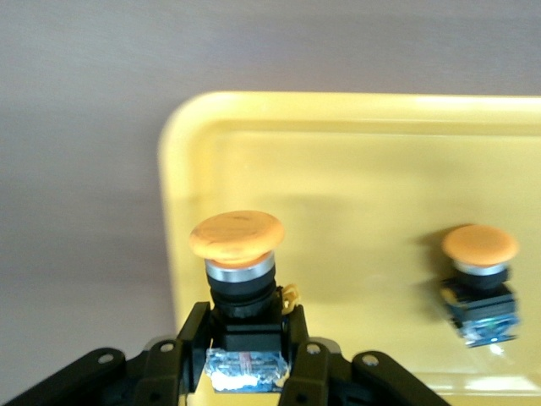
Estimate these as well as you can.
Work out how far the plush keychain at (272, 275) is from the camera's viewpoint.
This image doesn't seem to have a plush keychain in it.
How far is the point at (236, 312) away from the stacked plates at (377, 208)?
No stacked plates in view, so I can't say.
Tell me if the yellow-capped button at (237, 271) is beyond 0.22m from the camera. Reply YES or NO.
NO.
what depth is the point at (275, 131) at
Approximately 0.201m.
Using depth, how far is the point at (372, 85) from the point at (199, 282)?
Roughly 0.164m.
